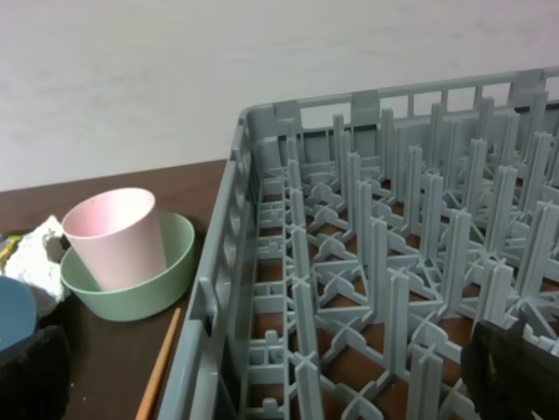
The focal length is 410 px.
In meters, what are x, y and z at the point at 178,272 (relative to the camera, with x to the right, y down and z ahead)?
(-0.083, 0.051, 0.330)

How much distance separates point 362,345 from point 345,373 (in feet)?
0.07

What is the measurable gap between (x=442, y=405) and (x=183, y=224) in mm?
253

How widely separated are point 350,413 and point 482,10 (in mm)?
533

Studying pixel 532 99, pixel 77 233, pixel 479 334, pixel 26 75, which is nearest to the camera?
pixel 479 334

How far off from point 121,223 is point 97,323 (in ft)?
0.29

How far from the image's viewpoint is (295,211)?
1.063ft

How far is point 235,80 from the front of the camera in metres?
0.56

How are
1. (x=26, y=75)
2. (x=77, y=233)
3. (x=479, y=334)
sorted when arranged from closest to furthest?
(x=479, y=334) < (x=77, y=233) < (x=26, y=75)

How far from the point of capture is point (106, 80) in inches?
21.88

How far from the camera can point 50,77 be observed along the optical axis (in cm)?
55.0

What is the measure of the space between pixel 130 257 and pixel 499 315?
0.840 ft

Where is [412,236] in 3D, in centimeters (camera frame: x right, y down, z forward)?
(13.0, 2.6, 40.1)

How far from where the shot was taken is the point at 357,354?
0.28 meters

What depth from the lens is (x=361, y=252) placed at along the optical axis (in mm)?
365

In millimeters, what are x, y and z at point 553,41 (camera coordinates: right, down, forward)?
(370, -228, 561)

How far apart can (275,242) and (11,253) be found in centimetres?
27.3

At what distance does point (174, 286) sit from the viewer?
0.33 m

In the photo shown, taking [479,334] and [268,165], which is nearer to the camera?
[479,334]

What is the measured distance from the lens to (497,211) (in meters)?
0.33

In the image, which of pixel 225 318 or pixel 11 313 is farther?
pixel 11 313

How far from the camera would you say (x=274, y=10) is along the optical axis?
0.52 m

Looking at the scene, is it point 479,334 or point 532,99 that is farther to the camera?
point 532,99
